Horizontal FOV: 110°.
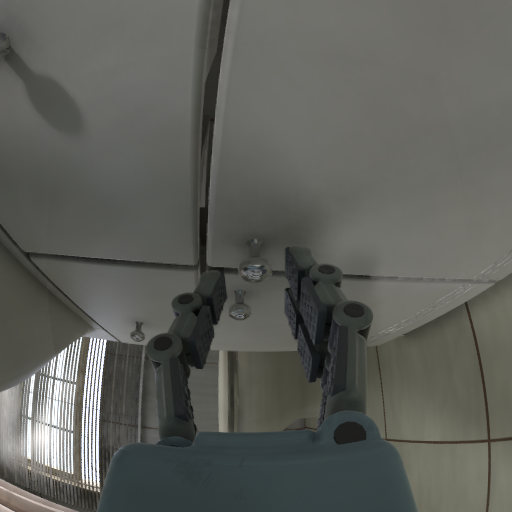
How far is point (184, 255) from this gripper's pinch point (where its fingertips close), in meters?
0.066

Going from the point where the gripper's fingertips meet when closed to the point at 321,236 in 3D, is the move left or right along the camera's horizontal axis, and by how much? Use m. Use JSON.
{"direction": "right", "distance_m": 0.042}

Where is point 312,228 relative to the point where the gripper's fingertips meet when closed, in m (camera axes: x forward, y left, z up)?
(0.016, -0.035, 0.036)

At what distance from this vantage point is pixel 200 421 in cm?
102.2

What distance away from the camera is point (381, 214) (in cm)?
14.8

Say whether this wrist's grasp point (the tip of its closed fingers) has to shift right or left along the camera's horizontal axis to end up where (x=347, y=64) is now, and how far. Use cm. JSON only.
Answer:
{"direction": "right", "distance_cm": 3.3}

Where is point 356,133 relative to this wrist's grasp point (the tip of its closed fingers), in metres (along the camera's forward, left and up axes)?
(-0.044, -0.043, 0.072)

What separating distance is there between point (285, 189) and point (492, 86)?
0.386 ft

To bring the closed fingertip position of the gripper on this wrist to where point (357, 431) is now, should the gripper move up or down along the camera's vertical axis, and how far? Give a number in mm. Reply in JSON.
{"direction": "down", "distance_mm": 21}

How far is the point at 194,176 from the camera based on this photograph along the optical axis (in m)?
0.123

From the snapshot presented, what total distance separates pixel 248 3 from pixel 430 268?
0.247 meters

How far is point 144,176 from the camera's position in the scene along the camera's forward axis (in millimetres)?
119

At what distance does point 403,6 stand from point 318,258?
6.49 inches

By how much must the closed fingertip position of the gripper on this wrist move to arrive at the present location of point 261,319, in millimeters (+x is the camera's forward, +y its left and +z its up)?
(171, -7, -58)

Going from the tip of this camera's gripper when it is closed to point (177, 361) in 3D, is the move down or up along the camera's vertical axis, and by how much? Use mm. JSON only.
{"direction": "down", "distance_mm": 19}

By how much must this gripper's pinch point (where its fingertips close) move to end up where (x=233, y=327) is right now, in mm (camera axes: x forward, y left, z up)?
(199, 29, -76)

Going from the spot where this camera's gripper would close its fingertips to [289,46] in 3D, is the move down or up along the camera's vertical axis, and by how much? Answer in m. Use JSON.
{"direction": "up", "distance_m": 0.089}

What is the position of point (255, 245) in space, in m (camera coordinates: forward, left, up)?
(0.169, 0.000, 0.007)

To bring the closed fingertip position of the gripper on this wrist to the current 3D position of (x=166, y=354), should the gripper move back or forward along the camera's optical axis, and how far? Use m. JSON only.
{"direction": "back", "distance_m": 0.054}

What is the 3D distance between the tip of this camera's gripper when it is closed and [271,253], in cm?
4.6
